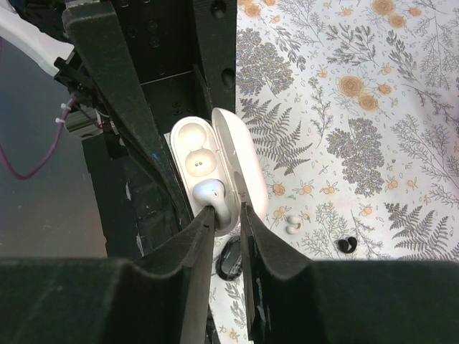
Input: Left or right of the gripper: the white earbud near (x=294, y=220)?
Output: It's right for the white earbud near (x=294, y=220).
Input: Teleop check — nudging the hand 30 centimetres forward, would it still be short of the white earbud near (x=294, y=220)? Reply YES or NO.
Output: NO
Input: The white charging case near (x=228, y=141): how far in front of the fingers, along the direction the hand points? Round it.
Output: I'd say 1 inch.
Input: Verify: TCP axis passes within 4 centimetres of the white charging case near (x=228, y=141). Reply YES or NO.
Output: YES
